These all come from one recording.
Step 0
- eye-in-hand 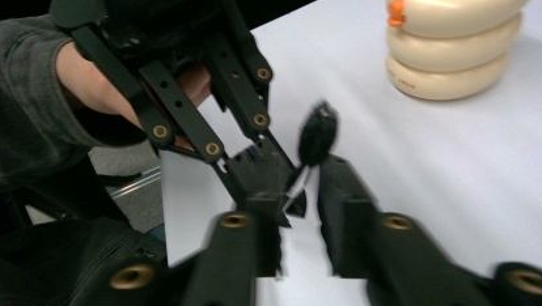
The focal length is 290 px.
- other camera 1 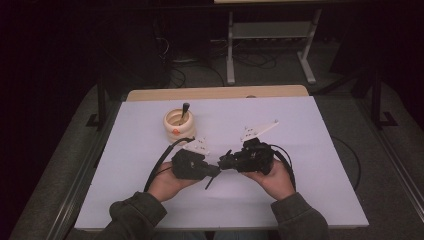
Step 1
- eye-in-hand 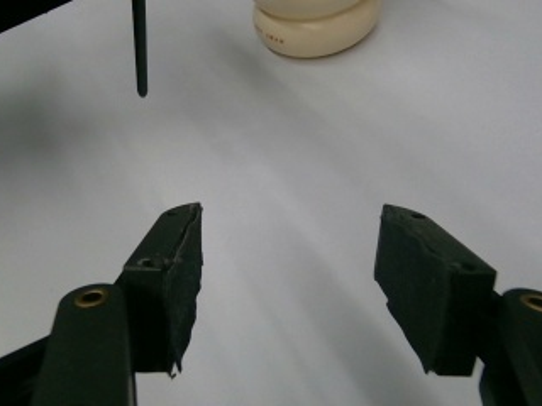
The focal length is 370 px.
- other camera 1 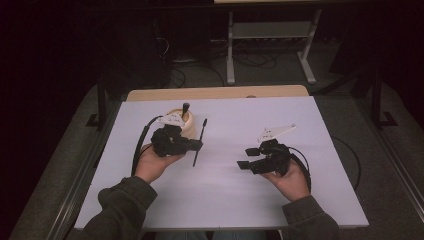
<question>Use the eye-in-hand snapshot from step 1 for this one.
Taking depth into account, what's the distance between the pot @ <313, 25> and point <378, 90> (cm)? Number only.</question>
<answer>6.6</answer>
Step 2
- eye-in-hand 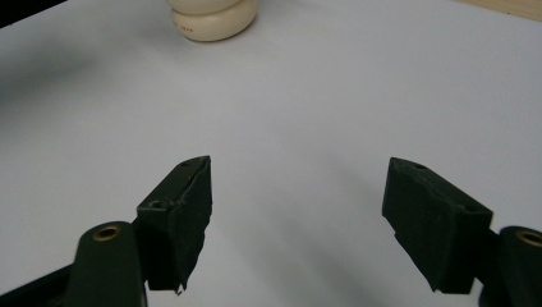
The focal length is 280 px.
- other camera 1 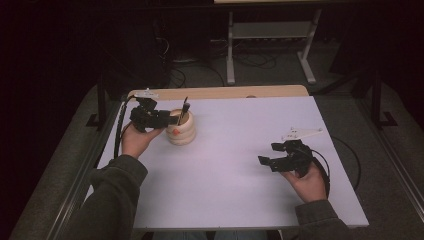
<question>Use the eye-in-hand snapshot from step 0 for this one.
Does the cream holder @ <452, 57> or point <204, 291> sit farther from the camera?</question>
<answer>cream holder @ <452, 57></answer>
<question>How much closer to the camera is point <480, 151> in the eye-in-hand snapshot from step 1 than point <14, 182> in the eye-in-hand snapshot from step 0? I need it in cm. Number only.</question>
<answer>6.3</answer>
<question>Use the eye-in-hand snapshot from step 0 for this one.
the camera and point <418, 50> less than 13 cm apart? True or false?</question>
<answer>false</answer>
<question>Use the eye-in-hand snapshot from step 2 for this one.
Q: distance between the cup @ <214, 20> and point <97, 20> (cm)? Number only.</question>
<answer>22.3</answer>
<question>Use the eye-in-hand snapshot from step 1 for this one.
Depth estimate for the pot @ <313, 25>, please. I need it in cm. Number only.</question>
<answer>26.8</answer>
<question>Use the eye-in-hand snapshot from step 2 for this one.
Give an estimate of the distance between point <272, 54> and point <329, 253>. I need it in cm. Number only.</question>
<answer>21.0</answer>
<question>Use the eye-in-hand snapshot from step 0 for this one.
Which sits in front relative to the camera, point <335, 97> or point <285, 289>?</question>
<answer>point <285, 289></answer>
